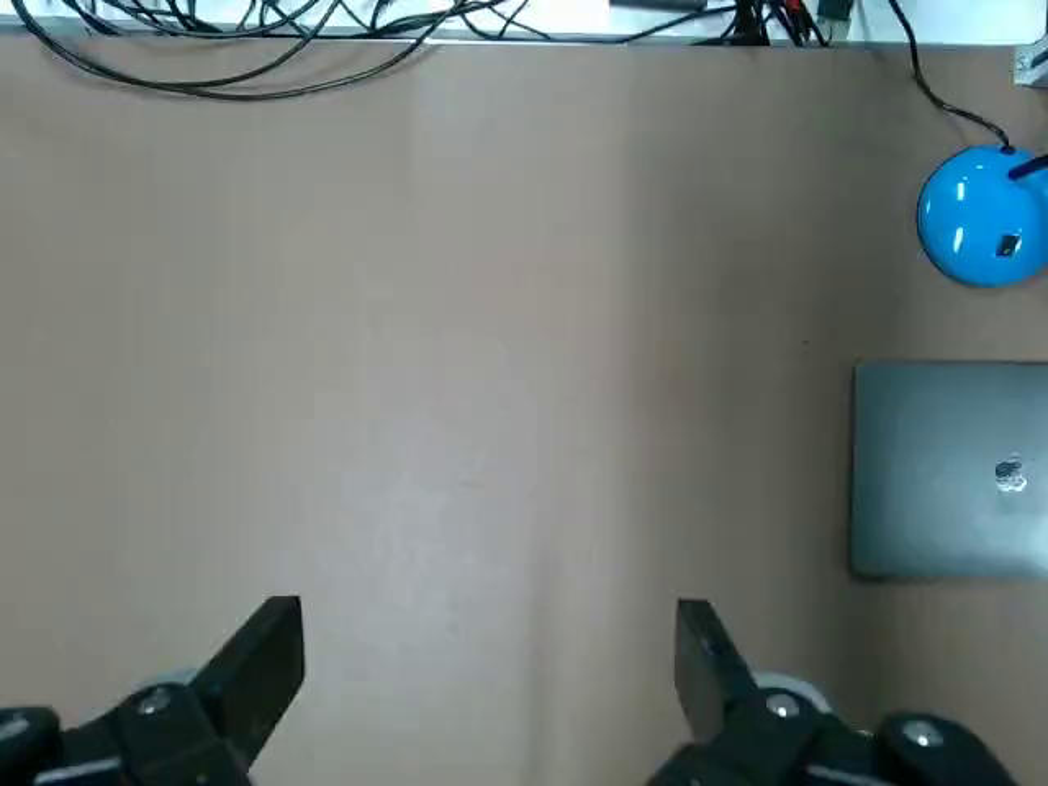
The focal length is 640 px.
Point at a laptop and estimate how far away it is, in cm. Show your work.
Location: (952, 434)
Opposite edges: (948, 364), (948, 577)
Span in the image = 577 − 364 = 213 px
Physical span ≈ 21.5 cm
Depth = focal length × physical span ÷ span in the image = 640 × 21.5 ÷ 213 = 64.6 cm
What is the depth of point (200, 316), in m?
0.658
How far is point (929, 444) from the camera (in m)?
0.635
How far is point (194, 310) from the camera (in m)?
0.658
